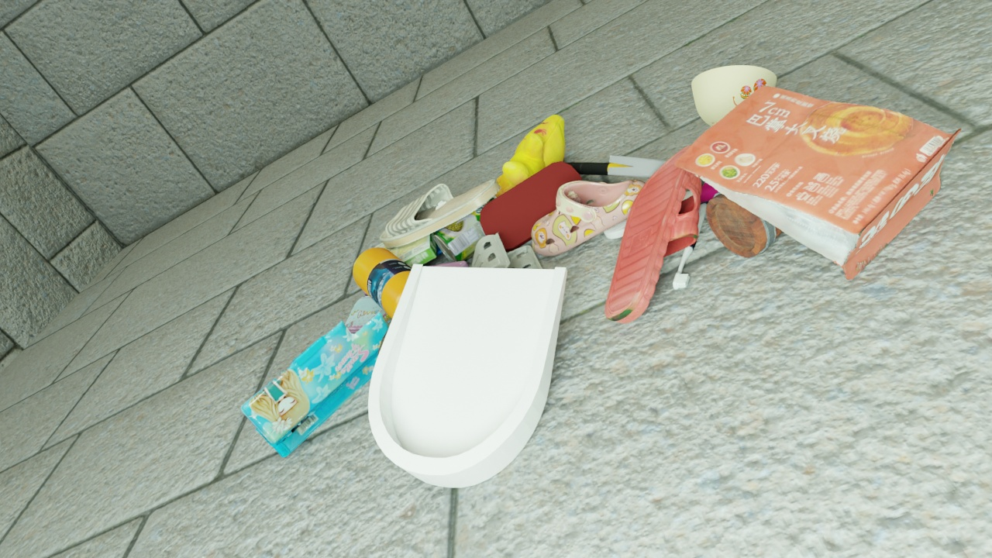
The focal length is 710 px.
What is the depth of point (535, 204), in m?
1.10
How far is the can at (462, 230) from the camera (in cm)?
118.4
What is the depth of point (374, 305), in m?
1.13
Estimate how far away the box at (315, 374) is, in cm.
99.9
